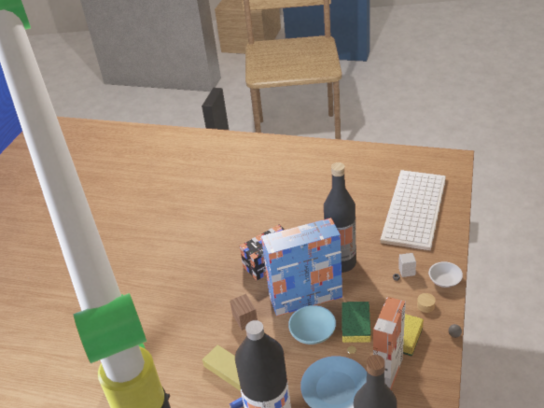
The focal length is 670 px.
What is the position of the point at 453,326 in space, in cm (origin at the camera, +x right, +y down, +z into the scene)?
(40.2, 27.0, 145.9)

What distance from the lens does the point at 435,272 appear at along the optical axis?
5.291 feet

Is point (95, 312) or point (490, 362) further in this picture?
point (490, 362)

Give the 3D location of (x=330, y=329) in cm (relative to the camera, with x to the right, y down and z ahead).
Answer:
(13.3, 28.2, 151.0)

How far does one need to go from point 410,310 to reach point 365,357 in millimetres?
169

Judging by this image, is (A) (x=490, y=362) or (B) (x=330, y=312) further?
(A) (x=490, y=362)

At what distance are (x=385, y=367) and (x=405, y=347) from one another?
0.12m

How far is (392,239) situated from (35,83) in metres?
1.03

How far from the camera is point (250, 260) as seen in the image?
1.63 meters

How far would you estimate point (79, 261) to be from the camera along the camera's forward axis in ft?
2.58

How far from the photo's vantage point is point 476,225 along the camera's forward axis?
2.84 meters

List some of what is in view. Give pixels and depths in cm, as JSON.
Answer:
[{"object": "bowl", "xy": [312, 324], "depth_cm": 153.5}, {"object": "plate", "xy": [332, 385], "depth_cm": 140.6}, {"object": "block", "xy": [407, 264], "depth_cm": 159.6}, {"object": "bottle", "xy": [342, 216], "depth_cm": 153.7}]

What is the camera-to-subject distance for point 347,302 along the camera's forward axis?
1.54m

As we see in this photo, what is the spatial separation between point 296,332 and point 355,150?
72.2cm

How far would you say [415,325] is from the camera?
4.817 feet

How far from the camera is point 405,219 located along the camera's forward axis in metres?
1.76

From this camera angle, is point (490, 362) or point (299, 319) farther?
point (490, 362)

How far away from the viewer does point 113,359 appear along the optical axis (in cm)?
76.8
